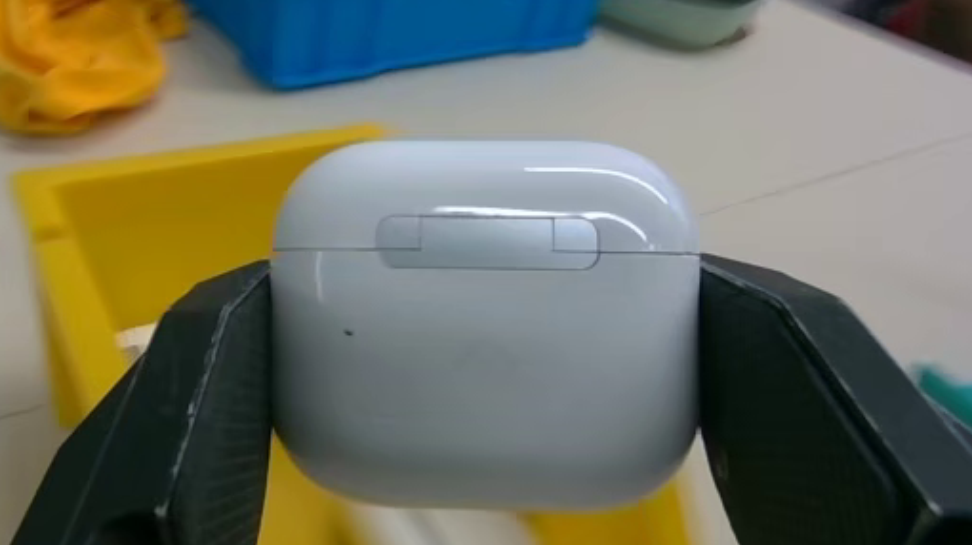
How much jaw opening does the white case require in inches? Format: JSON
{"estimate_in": 1.9}
